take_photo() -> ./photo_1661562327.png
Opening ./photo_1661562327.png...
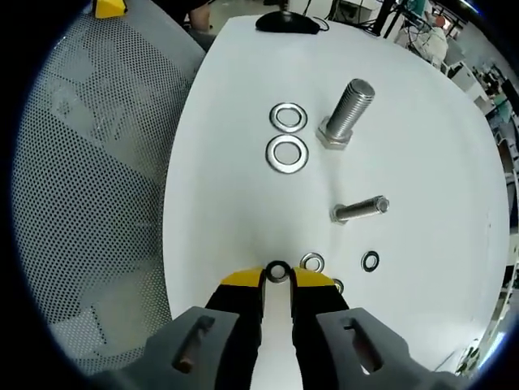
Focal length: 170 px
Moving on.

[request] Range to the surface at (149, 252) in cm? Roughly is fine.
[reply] Around 14 cm.
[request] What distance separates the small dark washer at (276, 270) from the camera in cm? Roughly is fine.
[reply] 12 cm, roughly.
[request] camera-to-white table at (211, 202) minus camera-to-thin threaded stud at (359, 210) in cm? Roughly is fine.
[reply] 5 cm farther.
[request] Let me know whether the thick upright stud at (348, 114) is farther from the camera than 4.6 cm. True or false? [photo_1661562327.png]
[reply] True
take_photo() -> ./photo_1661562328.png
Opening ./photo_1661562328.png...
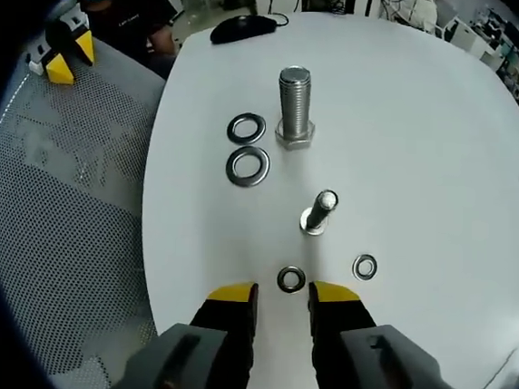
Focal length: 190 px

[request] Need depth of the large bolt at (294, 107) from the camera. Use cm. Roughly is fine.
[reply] Roughly 11 cm from the viewpoint.
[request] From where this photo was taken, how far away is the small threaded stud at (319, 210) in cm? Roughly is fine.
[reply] 8 cm, roughly.
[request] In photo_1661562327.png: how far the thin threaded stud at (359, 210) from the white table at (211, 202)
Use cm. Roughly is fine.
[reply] It's about 11 cm.
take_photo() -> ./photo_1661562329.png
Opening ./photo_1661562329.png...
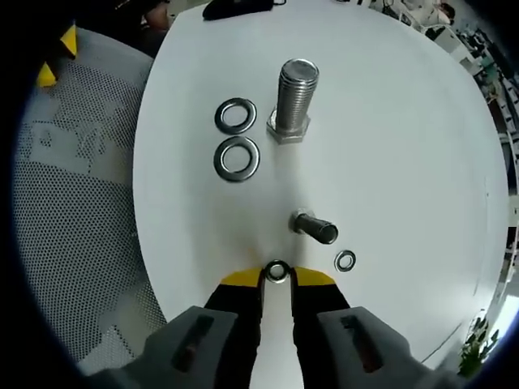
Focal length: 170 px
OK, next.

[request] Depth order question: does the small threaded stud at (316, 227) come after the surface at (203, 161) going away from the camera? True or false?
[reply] False
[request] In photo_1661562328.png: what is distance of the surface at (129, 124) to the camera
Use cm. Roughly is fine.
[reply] It's 19 cm away.
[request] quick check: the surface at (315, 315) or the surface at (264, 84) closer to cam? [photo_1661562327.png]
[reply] Pretty sure it's the surface at (315, 315).
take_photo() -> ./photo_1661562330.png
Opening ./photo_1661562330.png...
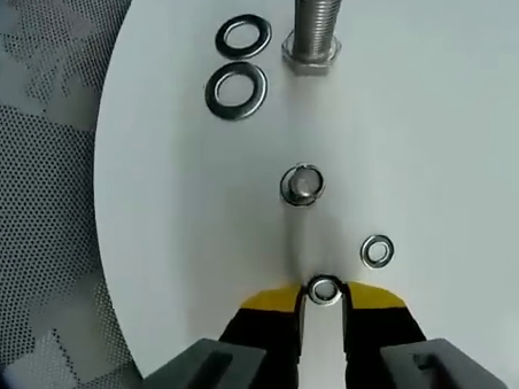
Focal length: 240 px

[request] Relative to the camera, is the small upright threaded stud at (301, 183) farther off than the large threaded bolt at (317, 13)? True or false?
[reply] True
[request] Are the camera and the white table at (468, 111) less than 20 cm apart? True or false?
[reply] True
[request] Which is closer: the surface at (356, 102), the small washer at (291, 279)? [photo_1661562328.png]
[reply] The small washer at (291, 279) is closest.
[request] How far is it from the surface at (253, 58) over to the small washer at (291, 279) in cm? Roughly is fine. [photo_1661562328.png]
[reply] The distance is about 26 cm.
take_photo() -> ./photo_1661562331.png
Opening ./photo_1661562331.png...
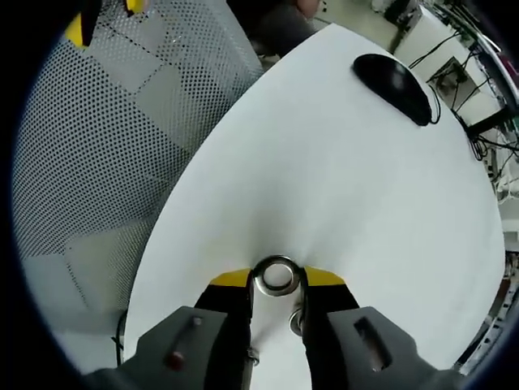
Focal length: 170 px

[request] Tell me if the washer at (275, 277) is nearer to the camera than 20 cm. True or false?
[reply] True
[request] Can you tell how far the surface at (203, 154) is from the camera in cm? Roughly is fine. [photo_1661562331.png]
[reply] About 14 cm.
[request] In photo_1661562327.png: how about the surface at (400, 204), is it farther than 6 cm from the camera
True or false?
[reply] True
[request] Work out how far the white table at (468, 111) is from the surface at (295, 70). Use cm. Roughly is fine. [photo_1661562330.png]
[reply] It comes to 12 cm.
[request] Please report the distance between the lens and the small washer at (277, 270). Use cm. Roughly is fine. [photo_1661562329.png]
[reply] The camera is 12 cm from the small washer at (277, 270).
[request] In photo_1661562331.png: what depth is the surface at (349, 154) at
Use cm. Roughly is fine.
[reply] 13 cm, roughly.
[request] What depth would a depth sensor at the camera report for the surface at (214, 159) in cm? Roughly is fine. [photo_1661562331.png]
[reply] Maybe 13 cm.
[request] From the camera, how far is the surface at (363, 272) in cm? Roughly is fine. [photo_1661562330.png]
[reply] About 12 cm from the camera.
